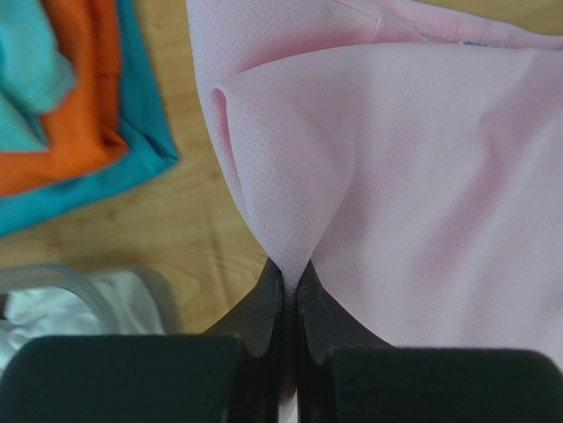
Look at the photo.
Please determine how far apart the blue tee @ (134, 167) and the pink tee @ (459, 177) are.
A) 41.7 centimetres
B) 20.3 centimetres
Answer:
B)
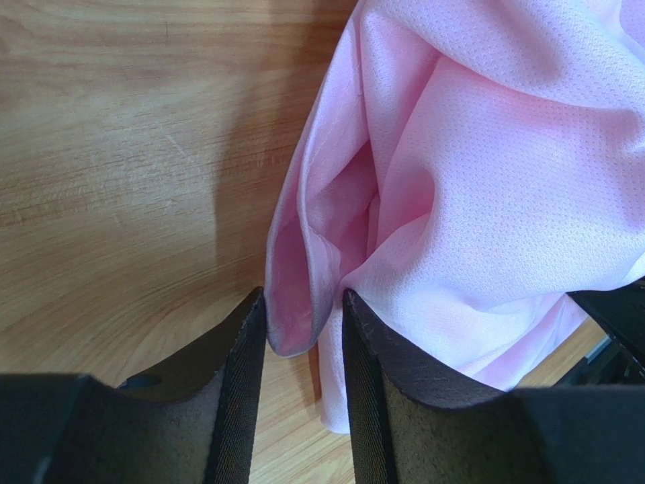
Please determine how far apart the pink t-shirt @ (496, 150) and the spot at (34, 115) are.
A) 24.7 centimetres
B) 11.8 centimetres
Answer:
B)
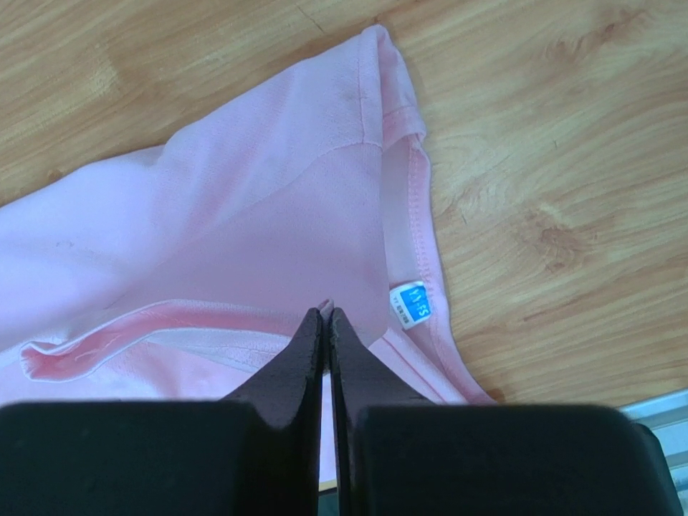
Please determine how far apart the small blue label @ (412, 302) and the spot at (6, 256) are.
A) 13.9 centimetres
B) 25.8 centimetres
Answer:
B)
